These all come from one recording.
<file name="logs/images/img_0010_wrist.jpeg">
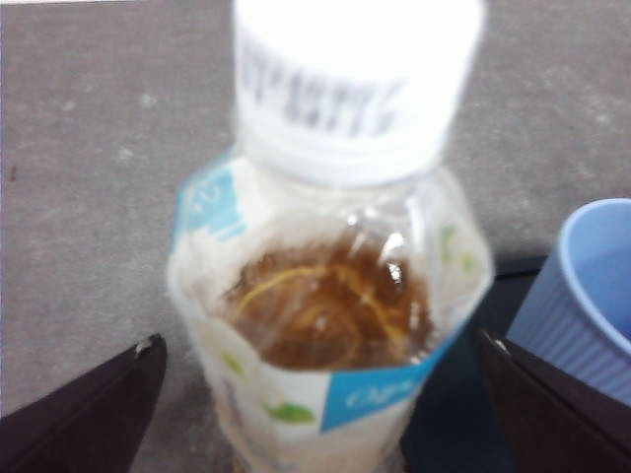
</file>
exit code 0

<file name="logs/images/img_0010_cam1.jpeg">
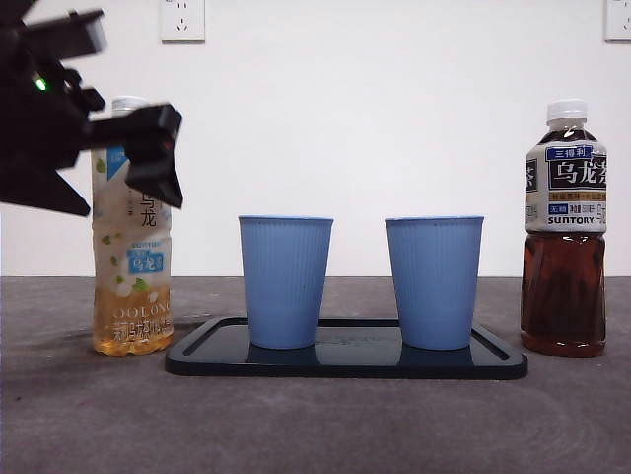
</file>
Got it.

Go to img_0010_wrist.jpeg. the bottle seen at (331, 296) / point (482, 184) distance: 10 in
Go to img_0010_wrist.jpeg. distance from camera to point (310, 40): 9 in
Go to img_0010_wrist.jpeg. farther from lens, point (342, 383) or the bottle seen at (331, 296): The bottle seen at (331, 296)
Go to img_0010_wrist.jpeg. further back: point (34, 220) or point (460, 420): Point (34, 220)
